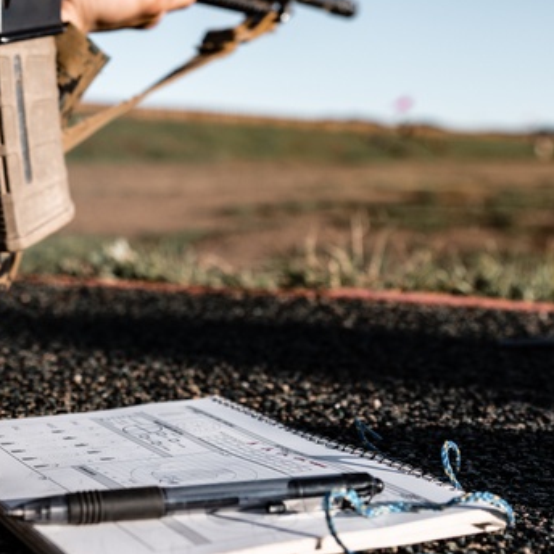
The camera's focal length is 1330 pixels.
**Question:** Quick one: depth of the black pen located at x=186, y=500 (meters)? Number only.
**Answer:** 0.503

